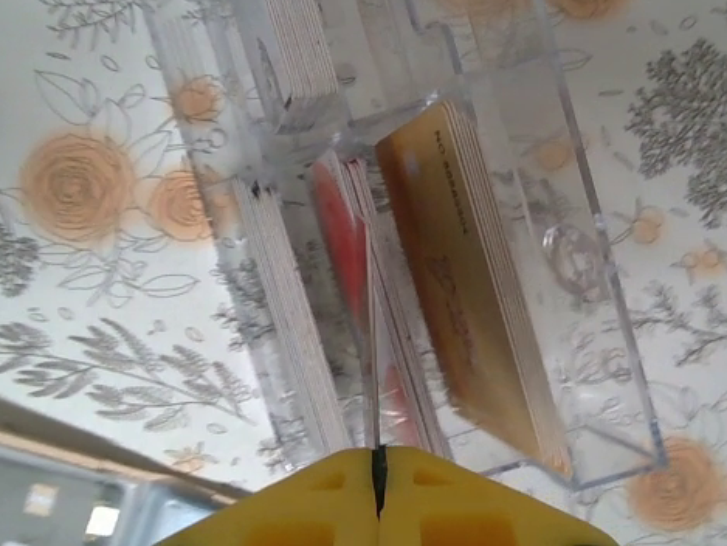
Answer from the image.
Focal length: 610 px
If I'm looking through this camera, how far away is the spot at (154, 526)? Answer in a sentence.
The picture puts the spot at (154, 526) at a depth of 22.6 cm.
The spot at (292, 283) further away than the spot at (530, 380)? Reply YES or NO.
YES
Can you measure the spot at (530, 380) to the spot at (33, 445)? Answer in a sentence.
The direct distance between the spot at (530, 380) and the spot at (33, 445) works out to 18.0 cm.
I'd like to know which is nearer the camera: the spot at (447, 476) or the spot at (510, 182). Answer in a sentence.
Between the spot at (447, 476) and the spot at (510, 182), the lens is nearest to the spot at (447, 476).
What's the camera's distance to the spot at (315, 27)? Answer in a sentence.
From the lens, the spot at (315, 27) is about 15.0 cm away.
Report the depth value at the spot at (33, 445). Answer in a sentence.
Seen from the camera, the spot at (33, 445) lies at a depth of 21.9 cm.
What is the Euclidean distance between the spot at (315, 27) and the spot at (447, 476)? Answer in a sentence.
Going straight from the spot at (315, 27) to the spot at (447, 476) covers 11.5 cm.
